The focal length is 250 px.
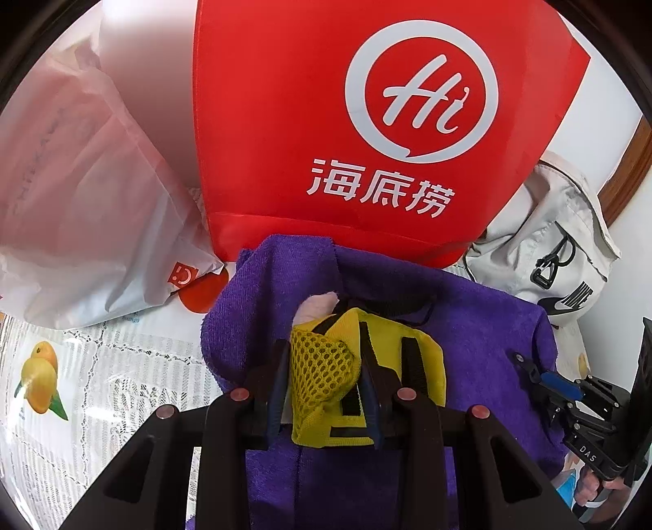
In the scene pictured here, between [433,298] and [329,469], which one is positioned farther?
[433,298]

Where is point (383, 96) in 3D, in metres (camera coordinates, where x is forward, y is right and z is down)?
(0.091, 0.029, -0.089)

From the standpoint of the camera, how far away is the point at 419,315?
0.670 ft

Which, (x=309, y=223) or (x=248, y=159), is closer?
(x=248, y=159)

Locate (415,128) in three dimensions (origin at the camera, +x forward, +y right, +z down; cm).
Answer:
(10.6, 4.9, -8.1)

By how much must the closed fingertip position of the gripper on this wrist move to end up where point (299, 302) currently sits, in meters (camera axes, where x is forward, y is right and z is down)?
(0.043, -0.015, -0.022)

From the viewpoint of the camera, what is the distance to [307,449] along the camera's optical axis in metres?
0.131

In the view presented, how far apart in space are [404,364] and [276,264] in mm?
102

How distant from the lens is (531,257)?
189mm

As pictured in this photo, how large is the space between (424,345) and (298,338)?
7.5 cm

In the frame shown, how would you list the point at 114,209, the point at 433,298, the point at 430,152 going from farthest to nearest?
the point at 433,298 > the point at 430,152 > the point at 114,209

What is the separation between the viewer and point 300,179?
0.448ft

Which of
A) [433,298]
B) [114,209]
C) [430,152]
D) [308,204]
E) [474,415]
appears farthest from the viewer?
[433,298]

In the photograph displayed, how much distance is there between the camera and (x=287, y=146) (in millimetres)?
116

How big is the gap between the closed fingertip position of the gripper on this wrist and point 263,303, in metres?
0.048

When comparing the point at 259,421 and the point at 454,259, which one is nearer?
the point at 259,421

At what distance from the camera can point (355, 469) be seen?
5.11 inches

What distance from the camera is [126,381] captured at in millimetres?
125

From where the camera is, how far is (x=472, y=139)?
0.108 meters

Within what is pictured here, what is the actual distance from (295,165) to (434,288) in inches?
5.82

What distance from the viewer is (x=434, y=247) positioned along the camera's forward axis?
7.68 inches

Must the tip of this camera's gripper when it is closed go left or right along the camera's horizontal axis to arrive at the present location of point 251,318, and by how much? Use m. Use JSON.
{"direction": "left", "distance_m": 0.040}

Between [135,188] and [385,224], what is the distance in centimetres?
16.4

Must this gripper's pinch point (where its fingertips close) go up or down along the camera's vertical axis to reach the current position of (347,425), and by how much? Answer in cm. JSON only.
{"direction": "down", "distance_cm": 2.6}

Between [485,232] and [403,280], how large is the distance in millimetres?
109

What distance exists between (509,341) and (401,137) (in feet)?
0.792

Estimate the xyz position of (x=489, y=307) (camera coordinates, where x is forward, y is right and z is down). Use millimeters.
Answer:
(212, 169, 24)
